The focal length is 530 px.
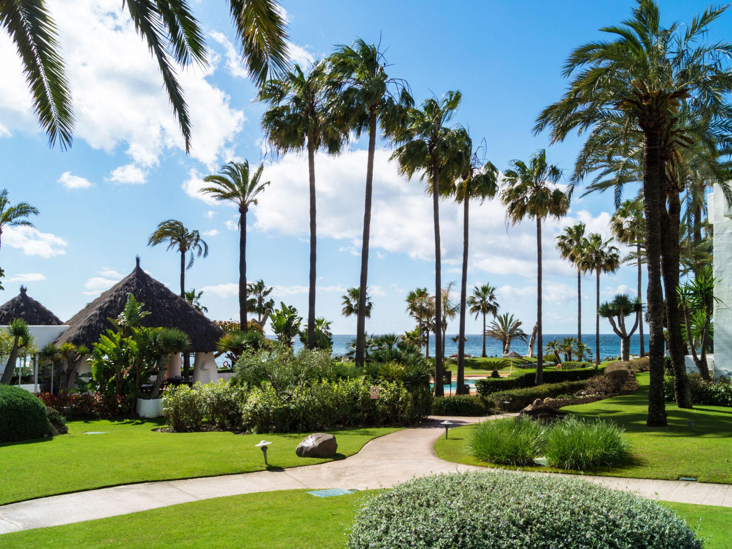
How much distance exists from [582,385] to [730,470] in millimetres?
22825

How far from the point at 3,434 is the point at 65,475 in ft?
18.9

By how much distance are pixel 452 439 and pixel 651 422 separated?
6095 mm

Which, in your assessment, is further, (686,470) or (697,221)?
(697,221)

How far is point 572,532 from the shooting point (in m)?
4.75

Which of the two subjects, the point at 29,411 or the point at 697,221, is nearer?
the point at 29,411

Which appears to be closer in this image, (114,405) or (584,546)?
(584,546)

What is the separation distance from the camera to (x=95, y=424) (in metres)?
20.0

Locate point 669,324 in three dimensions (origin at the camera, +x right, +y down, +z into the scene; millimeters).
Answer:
(11449, 1880, 19938)

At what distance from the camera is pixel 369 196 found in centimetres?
2545

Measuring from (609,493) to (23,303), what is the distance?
32.2 metres

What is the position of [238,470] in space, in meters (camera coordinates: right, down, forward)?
(-2.69, 4.15, 11.19)

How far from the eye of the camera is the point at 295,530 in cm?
703

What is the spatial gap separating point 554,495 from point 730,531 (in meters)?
3.71

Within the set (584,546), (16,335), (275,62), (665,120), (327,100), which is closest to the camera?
(584,546)

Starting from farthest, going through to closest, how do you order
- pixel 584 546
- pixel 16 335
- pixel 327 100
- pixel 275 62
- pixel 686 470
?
pixel 327 100
pixel 16 335
pixel 686 470
pixel 275 62
pixel 584 546

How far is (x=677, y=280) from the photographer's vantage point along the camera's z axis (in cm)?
2128

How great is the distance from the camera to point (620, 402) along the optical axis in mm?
23859

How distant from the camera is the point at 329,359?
20359 mm

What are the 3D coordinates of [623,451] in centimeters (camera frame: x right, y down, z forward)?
(572, 393, 1172)

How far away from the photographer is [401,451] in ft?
46.4

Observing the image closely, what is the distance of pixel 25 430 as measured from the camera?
15.0 meters

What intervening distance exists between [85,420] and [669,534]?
70.5 feet
